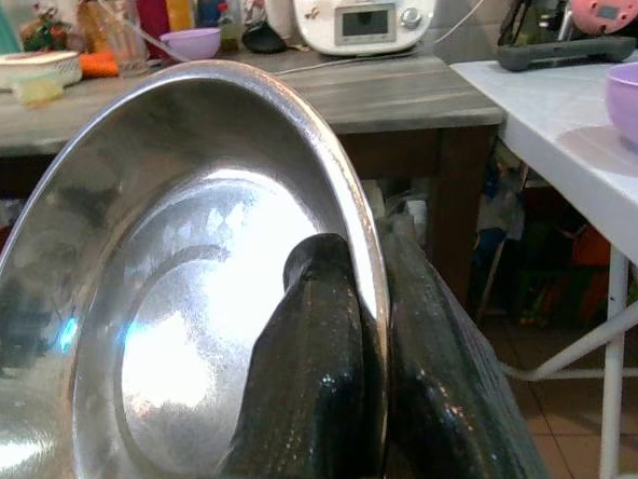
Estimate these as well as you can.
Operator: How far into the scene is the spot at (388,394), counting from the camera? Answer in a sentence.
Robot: The spot at (388,394) lies at roughly 6.6cm from the camera.
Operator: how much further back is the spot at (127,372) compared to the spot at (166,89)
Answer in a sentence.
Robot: Along the optical axis, the spot at (127,372) lies beyond the spot at (166,89) by 3.6cm.
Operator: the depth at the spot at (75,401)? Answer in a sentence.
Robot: In camera coordinates, the spot at (75,401) has a depth of 16.4cm.
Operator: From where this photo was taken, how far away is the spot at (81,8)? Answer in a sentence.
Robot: The camera depth at the spot at (81,8) is 102.4cm.
